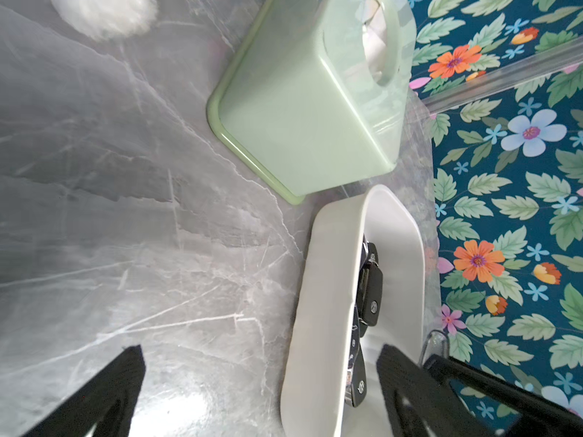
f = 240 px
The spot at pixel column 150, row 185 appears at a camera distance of 149 millimeters.
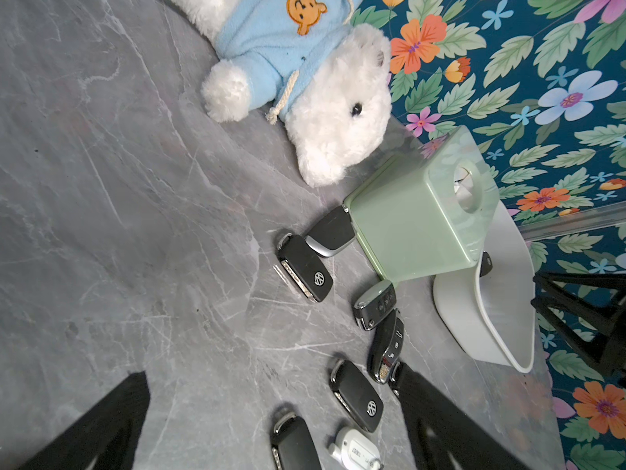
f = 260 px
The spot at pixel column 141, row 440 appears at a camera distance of 151 millimeters.
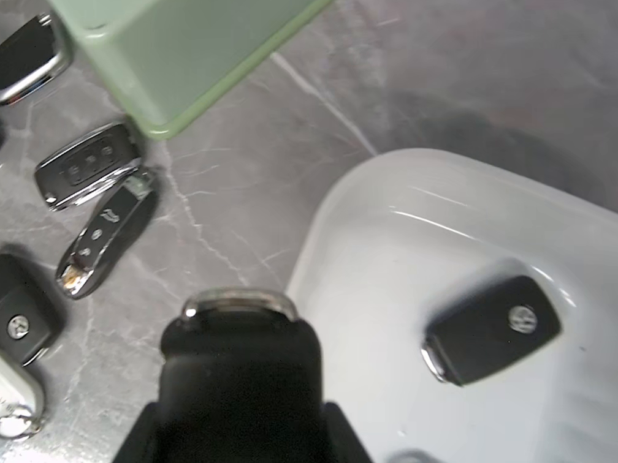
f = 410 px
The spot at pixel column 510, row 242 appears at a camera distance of 260 millimeters.
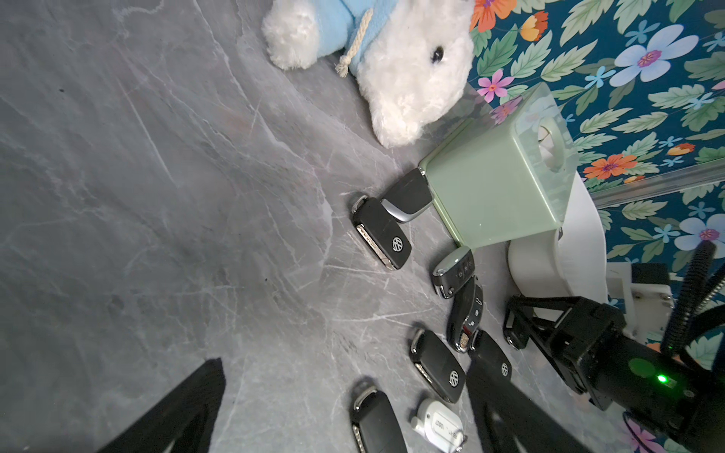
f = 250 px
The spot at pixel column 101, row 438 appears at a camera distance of 117 millimeters.
